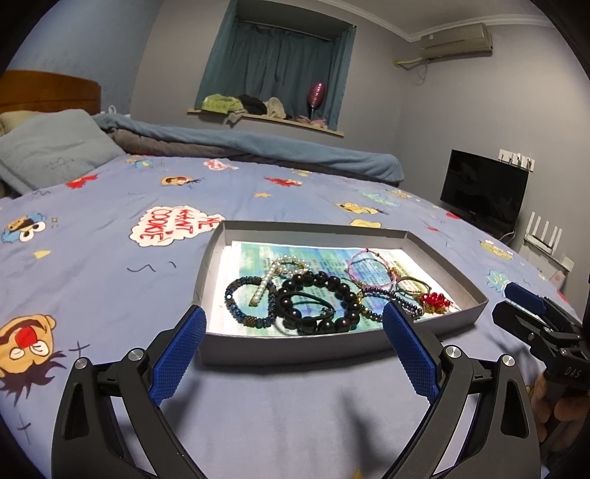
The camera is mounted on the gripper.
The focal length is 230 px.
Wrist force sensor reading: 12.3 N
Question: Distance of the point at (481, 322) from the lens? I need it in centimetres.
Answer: Roughly 19.5 centimeters.

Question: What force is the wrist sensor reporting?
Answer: The wrist sensor is reporting 12.3 N.

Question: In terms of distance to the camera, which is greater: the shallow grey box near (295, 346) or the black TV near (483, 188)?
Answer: It would be the black TV.

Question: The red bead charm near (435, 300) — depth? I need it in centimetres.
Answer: 22.1 centimeters, roughly.

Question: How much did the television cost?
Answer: Can't tell from a photo

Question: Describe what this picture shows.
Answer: A gripper's jaws are in front of a shallow grey box of beaded bracelets on a bed with a cartoon-print sheet, with a window and a television in the background.

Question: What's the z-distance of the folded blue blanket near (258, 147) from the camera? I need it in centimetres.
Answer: I'd say 104.1 centimeters.

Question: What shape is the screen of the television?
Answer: Rectangular

